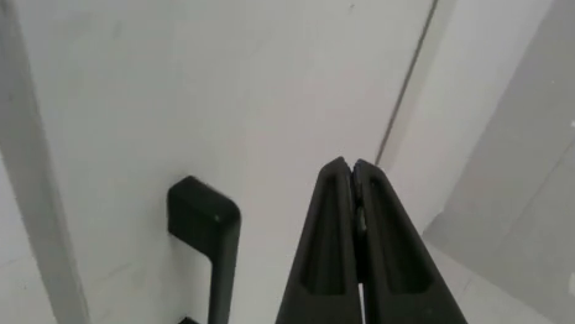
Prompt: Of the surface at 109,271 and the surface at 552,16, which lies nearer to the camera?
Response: the surface at 109,271

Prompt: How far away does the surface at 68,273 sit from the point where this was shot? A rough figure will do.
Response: 119 mm

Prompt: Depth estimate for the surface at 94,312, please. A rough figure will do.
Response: 130 mm

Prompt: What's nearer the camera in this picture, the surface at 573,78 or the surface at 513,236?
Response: the surface at 573,78

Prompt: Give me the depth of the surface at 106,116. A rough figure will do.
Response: 108 mm

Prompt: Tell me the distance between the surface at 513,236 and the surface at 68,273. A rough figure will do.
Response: 1076 mm

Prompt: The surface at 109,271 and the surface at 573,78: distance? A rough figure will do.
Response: 956 mm

